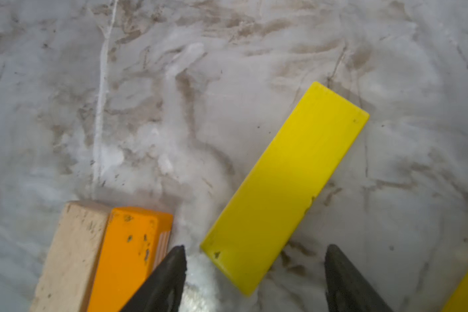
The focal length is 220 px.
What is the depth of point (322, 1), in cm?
13.2
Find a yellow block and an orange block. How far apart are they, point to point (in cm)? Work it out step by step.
Yellow block: pixel (285, 181), depth: about 9.9 cm
Orange block: pixel (129, 254), depth: about 10.6 cm
Offset across the image: about 8.1 cm
Depth offset = 10.6 - 9.9 = 0.7 cm
Straight-line distance = sqrt(offset across the image^2 + depth offset^2) = sqrt(8.1^2 + 0.7^2) = 8.1 cm
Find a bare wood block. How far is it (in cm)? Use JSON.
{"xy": [68, 261], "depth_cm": 11.2}
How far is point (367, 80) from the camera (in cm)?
11.6
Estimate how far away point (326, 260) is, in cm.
9.3
